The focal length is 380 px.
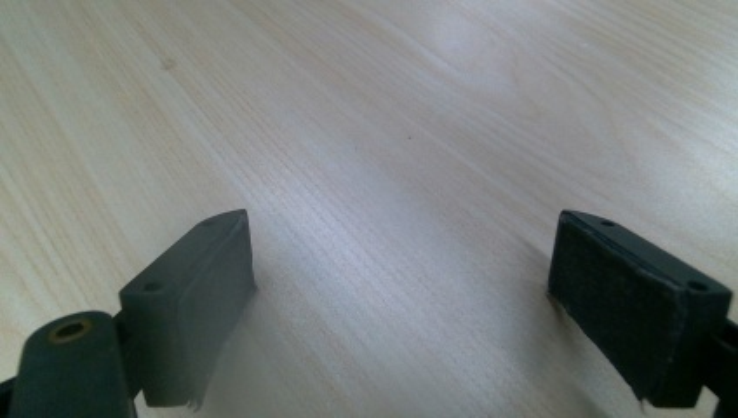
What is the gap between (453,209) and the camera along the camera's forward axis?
0.113 meters

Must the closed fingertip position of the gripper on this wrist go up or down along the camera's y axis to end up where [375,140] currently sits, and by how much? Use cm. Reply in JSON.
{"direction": "up", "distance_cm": 2.9}

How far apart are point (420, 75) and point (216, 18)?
0.090 meters

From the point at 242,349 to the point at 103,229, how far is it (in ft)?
0.187

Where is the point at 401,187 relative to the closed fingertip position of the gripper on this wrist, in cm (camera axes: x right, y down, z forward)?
(0.1, -1.3, 0.5)

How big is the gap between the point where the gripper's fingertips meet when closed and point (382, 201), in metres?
0.010

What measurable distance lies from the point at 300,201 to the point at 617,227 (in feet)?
0.266

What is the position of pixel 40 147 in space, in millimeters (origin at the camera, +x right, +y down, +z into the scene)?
(-109, -20, 125)

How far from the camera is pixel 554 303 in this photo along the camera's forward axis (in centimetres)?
10.0

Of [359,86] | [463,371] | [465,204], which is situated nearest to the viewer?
[463,371]

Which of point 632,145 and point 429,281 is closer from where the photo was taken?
point 429,281

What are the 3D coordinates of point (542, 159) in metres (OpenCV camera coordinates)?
(0.056, -0.016, 0.122)

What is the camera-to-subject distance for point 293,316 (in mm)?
98

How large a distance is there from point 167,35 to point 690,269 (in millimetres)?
182

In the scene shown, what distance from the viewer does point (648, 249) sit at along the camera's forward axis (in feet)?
0.227

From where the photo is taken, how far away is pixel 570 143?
125mm

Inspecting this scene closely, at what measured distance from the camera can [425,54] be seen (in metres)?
0.146

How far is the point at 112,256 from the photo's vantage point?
0.106 meters

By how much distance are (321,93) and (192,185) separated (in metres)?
0.055

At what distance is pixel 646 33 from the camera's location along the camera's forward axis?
15.2 centimetres

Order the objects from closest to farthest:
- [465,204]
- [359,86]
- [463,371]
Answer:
[463,371]
[465,204]
[359,86]

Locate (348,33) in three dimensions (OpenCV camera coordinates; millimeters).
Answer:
(-8, -71, 152)

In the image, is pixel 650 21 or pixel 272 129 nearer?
pixel 272 129

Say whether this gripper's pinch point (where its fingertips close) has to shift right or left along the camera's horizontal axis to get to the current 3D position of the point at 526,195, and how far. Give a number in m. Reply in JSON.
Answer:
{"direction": "right", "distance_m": 0.040}

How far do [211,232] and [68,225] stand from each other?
66 mm

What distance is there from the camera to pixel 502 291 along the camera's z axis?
10.1 centimetres

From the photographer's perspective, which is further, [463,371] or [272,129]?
[272,129]
